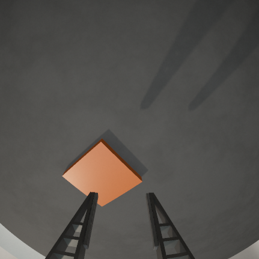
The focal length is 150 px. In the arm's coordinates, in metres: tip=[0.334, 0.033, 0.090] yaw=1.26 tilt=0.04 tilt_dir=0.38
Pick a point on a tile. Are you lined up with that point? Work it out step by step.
Tile: at (102, 174)
Where the gripper would land: (121, 166)
Gap right in the image ≈ -0.017 m
Gap up in the image ≈ -0.009 m
Image right, in the arm's axes = (cos(yaw), sin(yaw)) = (cos(1.26), sin(1.26)) = (0.306, 0.952)
Image up, in the arm's axes = (-sin(yaw), cos(yaw)) = (-0.952, 0.306)
Move = gap right × image right + gap up × image up = -0.017 × (0.306, 0.952) + (-0.009) × (-0.952, 0.306) = (0.003, -0.019) m
Target = tip + move = (0.334, 0.033) + (0.003, -0.019) = (0.337, 0.014) m
Distance to move = √(0.003² + (-0.019)²) = 0.019 m
Lined up (within 0.02 m)? 0.019 < 0.02, so yes
